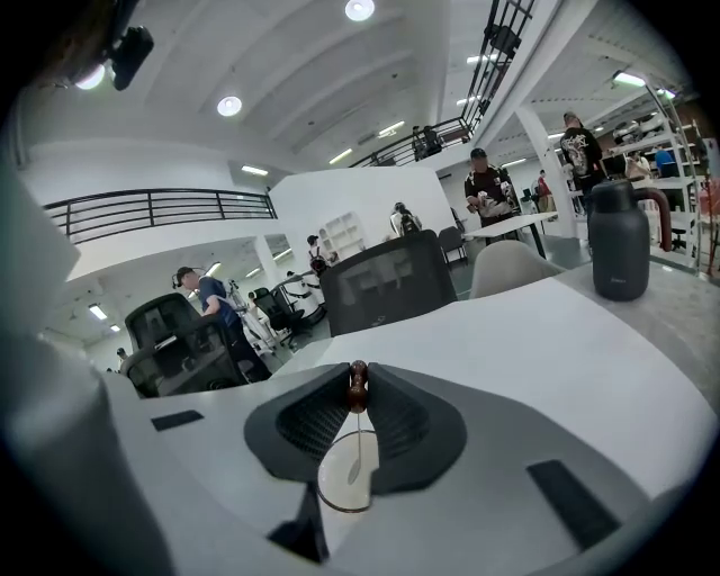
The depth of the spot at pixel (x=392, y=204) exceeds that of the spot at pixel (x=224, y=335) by 2.51 m.
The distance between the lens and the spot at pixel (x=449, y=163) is 3.36 m.
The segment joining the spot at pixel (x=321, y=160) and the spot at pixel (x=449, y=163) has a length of 4.16 m.
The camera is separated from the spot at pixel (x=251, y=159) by 3.64 m.
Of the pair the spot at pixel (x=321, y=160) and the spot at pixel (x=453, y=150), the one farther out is the spot at pixel (x=321, y=160).
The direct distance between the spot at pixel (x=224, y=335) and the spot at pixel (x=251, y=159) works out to 5.45 m.
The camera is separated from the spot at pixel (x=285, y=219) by 3.89 m.
